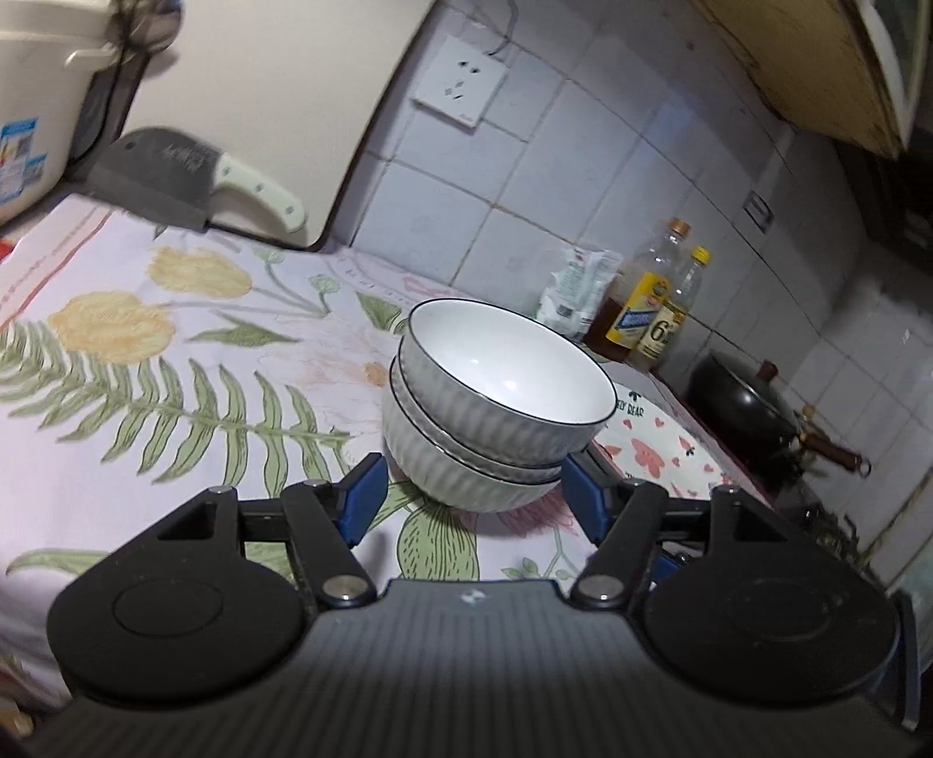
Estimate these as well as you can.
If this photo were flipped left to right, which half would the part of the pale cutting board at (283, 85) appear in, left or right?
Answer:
right
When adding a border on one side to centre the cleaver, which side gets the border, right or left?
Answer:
left
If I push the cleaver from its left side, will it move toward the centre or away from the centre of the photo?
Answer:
toward the centre
